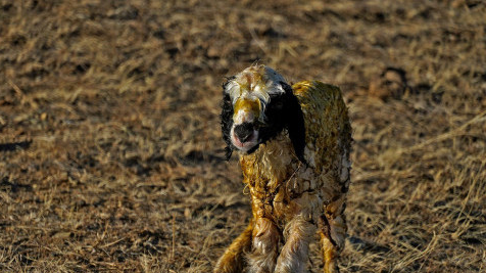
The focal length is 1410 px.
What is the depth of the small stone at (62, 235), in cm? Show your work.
Edge pixels: (52, 235), (70, 235)
True size ≈ 15.6 cm
Apparent size = 70 - 52 = 18 px
Depth = focal length · true size / apparent size = 1410 · 15.6 / 18 = 1222.0 cm
